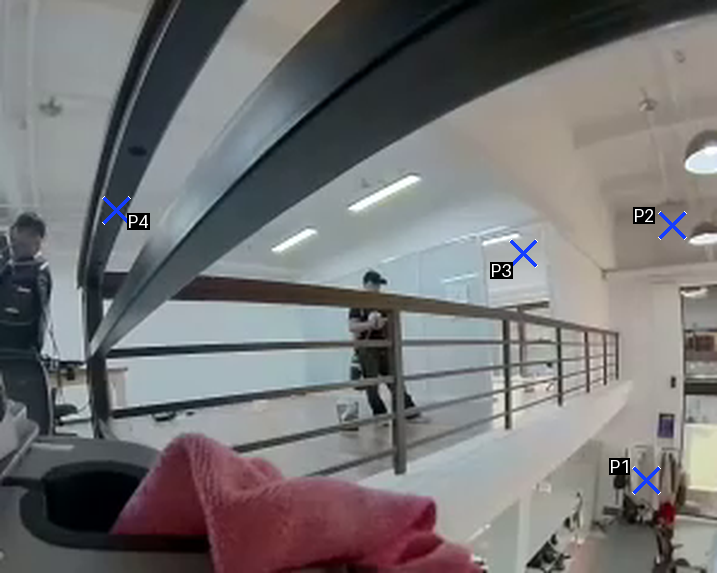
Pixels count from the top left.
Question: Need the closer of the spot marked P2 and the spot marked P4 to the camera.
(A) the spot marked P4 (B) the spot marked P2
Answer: A

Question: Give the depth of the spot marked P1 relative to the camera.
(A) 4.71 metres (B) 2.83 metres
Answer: A

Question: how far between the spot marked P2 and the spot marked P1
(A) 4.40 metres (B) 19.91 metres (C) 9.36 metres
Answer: A

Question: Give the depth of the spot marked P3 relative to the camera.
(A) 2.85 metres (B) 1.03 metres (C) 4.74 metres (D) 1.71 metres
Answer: C

